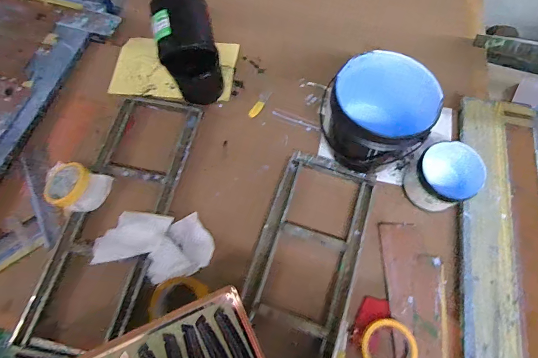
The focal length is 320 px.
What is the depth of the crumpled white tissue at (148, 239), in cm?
63.6
